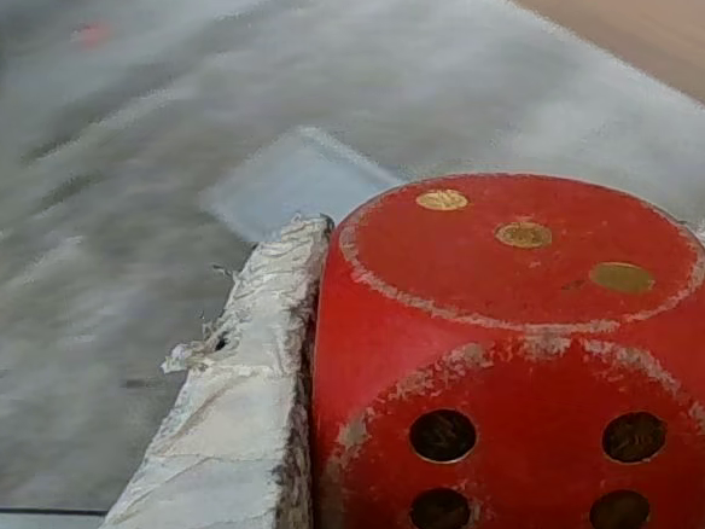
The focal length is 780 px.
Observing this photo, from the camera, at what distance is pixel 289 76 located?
45.85 inches

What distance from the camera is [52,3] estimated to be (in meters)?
1.355

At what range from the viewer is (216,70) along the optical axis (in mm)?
1192

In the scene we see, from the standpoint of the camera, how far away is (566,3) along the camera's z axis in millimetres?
1216

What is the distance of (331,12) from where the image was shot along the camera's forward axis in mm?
1257

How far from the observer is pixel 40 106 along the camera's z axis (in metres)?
1.184

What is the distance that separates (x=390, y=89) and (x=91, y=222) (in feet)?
1.447

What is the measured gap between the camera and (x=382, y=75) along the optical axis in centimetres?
114.2

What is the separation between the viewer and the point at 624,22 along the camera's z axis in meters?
1.169

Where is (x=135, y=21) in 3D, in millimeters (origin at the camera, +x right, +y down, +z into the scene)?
(-344, -387, 1298)

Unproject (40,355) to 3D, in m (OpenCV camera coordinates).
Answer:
(-0.347, 0.103, 0.906)

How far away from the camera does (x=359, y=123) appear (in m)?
1.082

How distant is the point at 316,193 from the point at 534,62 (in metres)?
0.391

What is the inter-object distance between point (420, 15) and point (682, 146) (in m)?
0.469

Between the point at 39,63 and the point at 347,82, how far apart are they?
48.5cm

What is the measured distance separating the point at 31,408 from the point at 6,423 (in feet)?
0.092

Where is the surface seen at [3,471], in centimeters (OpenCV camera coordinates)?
(-35.4, 21.2, 82.1)

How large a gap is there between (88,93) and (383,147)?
1.506ft
